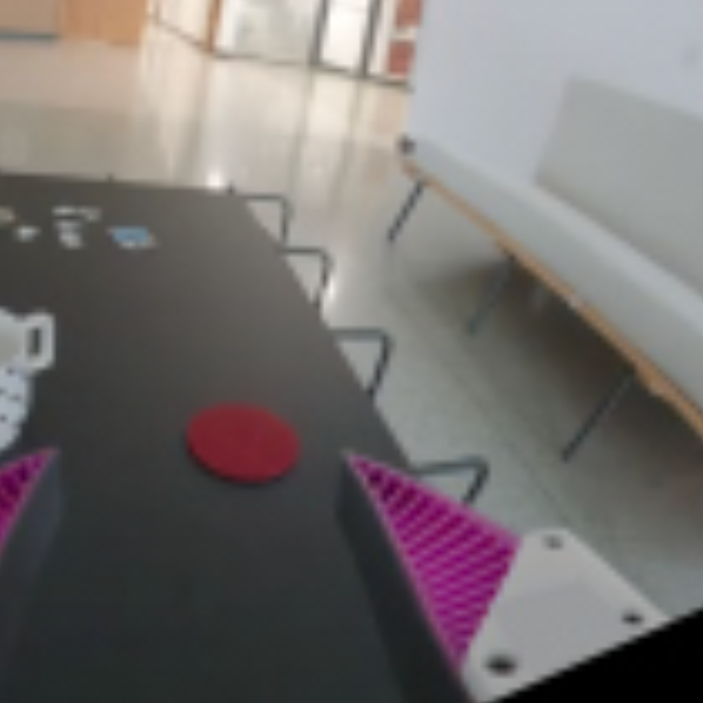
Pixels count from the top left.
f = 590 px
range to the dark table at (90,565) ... 0.32 m
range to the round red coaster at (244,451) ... 0.45 m
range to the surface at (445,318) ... 1.74 m
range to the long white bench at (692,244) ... 1.53 m
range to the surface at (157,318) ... 0.59 m
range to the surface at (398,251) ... 2.15 m
